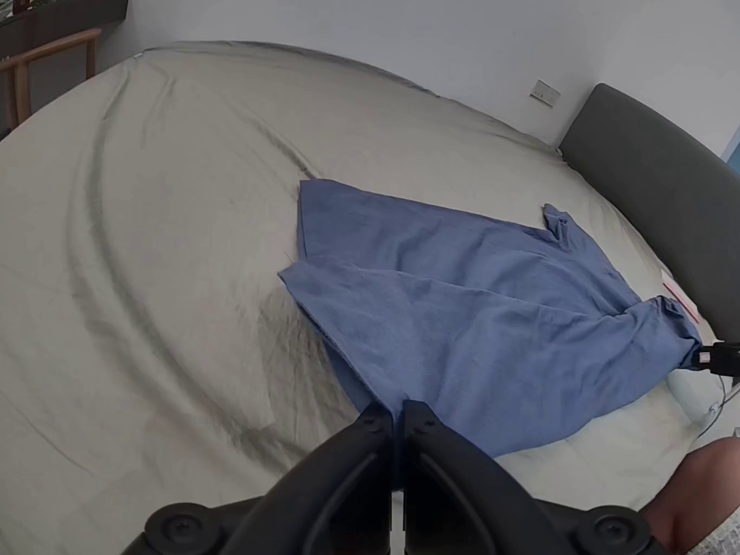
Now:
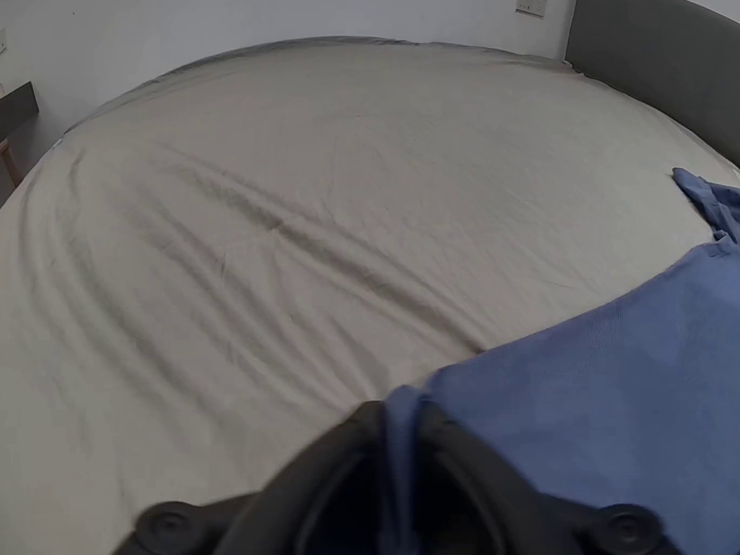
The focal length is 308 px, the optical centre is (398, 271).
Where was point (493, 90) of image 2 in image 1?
[464, 149]
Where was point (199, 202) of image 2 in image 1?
[266, 144]
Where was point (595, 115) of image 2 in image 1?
[535, 188]
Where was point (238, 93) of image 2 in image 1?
[295, 89]
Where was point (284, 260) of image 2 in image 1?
[304, 182]
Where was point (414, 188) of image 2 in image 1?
[374, 179]
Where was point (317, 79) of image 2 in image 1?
[350, 101]
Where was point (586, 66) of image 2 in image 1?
[572, 158]
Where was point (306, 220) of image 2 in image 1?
[318, 172]
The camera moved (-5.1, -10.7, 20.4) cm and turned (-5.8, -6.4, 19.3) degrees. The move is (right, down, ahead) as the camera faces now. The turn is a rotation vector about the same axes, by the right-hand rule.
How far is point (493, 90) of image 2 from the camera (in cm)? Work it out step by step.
Match in image 1: (464, 149)
Lens distortion: too large to triangulate
Depth by eye ~ 48.0 cm
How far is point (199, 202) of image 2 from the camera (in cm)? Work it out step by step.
Match in image 1: (266, 144)
Lens distortion: too large to triangulate
Depth by eye ~ 21.1 cm
